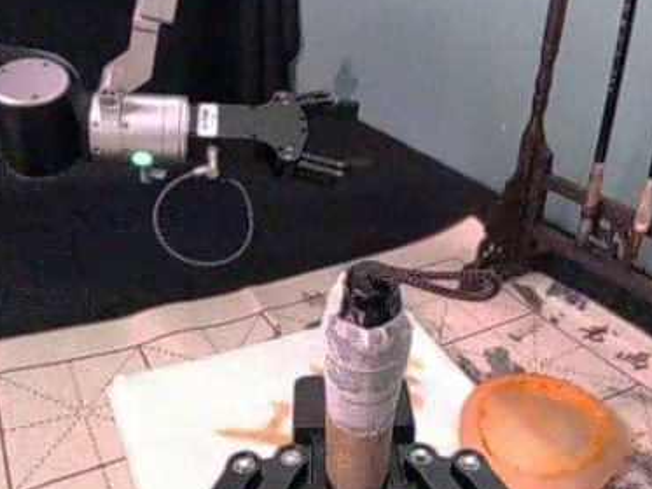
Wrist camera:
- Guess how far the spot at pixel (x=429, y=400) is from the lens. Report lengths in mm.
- The camera is 473mm from the spot at pixel (x=429, y=400).
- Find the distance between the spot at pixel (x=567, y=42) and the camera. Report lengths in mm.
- Looks like 657mm.
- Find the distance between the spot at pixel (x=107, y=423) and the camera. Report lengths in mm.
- It's roughly 448mm from the lens.
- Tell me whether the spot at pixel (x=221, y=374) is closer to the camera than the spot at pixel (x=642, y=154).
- Yes.
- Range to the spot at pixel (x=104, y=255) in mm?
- It's about 644mm away.
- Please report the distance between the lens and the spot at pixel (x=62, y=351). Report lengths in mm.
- Looks like 512mm.
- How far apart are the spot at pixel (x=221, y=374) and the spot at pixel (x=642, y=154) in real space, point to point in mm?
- The distance is about 416mm.
